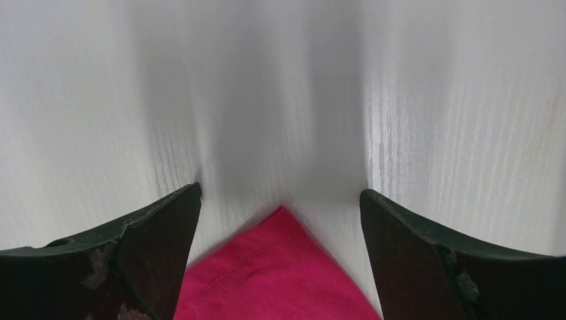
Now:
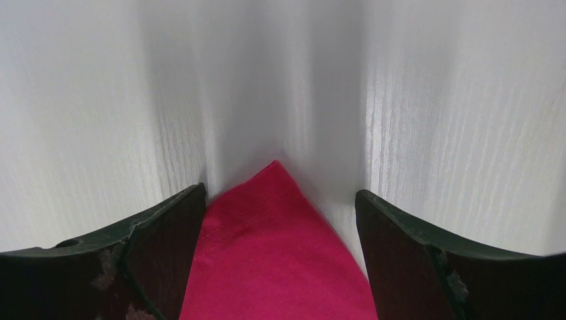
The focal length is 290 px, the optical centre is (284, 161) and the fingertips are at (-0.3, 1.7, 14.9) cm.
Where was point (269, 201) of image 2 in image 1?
[277, 243]
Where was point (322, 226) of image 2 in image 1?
[330, 264]
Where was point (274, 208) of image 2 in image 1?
[283, 250]
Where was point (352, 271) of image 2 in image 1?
[361, 304]
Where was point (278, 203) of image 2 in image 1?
[286, 246]
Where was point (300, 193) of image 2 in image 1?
[307, 236]
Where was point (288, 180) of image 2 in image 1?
[294, 224]
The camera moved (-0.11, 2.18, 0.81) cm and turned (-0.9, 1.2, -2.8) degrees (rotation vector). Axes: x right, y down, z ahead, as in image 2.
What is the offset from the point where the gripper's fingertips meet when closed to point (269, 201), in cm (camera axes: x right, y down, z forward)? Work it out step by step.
Same point in image 1: (277, 243)
Lens distortion: small
Corrected for the turn = (277, 243) rotated by (0.9, -1.2, 2.8) degrees = (267, 238)
Disparity in y = 238 - 201 = 37 px
Pixels from centre = 238 - 161 = 77 px
Depth = (focal length * move down - pixels from centre * move ahead) / disparity = (290 * 2.18 - 77 * 0.81) / 37 = (632.2 - 62.37) / 37 = 569.83 / 37 = 15.4 cm
Right of the camera = (x - centre x) * depth / focal length = (269 - 284) * 15.4 / 290 = -0.8 cm
Down from the camera = (y - centre y) * depth / focal length = (201 - 161) * 15.4 / 290 = 2.1 cm
From the fingertips = (right, down, depth) - fingertips = (-0.8, 2.1, 15.4) - (-0.3, 1.7, 14.9) = (-0.5, 0.4, 0.5) cm
Between the fingers? yes
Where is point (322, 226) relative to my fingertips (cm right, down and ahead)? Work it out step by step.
Same point in image 1: (330, 264)
Lens distortion: small
Corrected for the turn = (330, 264) rotated by (0.9, -1.2, 2.8) degrees = (319, 261)
Disparity in y = 261 - 226 = 35 px
Pixels from centre = 261 - 161 = 100 px
Depth = (focal length * move down - pixels from centre * move ahead) / disparity = (290 * 2.18 - 100 * 0.81) / 35 = (632.2 - 81) / 35 = 551.2 / 35 = 15.7 cm
Right of the camera = (x - centre x) * depth / focal length = (322 - 284) * 15.7 / 290 = 2.1 cm
Down from the camera = (y - centre y) * depth / focal length = (226 - 161) * 15.7 / 290 = 3.5 cm
From the fingertips = (right, down, depth) - fingertips = (2.1, 3.5, 15.7) - (-0.3, 1.7, 14.9) = (2.4, 1.8, 0.8) cm
Between the fingers? maybe
